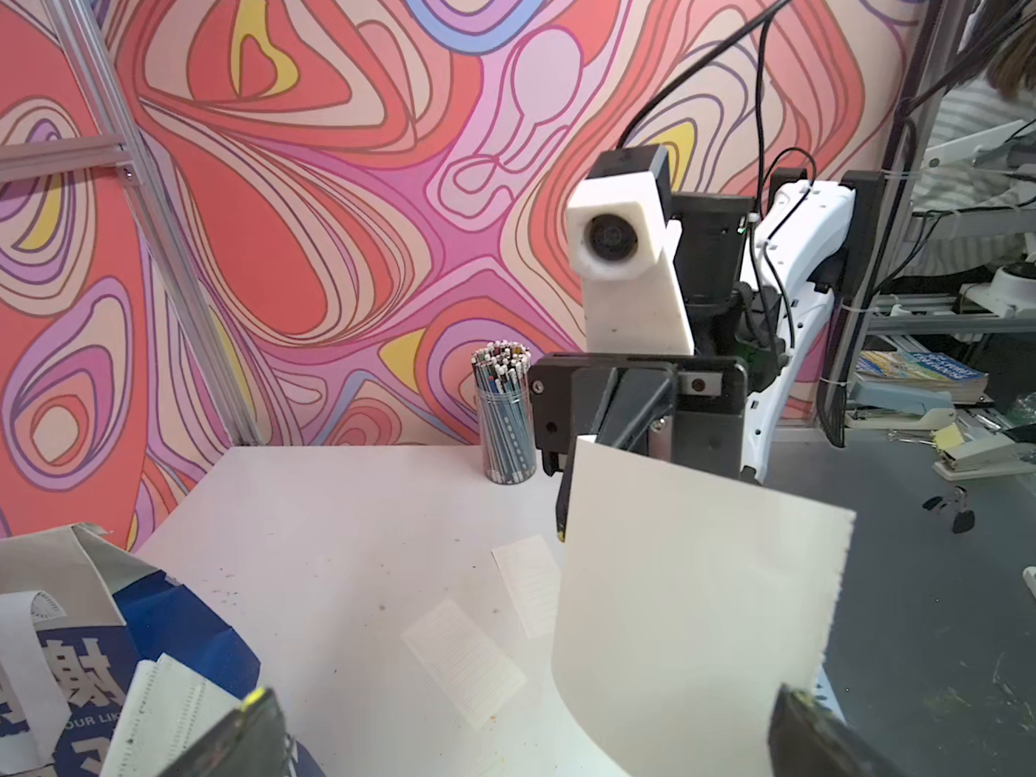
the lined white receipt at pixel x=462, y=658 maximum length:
5.2 in
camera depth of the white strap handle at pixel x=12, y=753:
14.6 in
